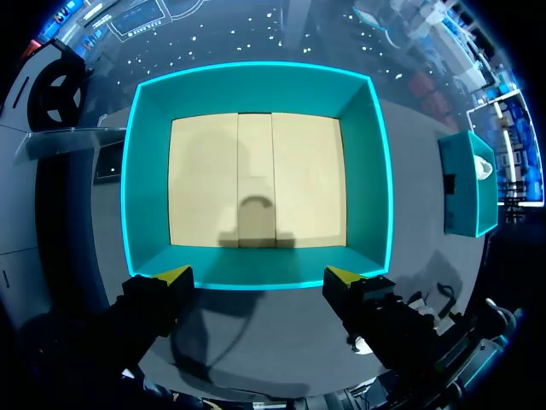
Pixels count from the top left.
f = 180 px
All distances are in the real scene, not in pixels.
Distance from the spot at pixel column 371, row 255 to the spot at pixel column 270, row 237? roughly 7.2 inches
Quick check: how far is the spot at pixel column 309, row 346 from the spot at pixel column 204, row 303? roughly 11.2 inches
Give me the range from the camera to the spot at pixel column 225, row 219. roughly 12.9 inches
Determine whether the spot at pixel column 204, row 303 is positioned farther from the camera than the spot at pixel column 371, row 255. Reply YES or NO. YES
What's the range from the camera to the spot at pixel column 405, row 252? roughly 13.7 inches
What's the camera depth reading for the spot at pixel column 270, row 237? roughly 13.0 inches
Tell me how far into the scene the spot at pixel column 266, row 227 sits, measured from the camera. roughly 13.0 inches
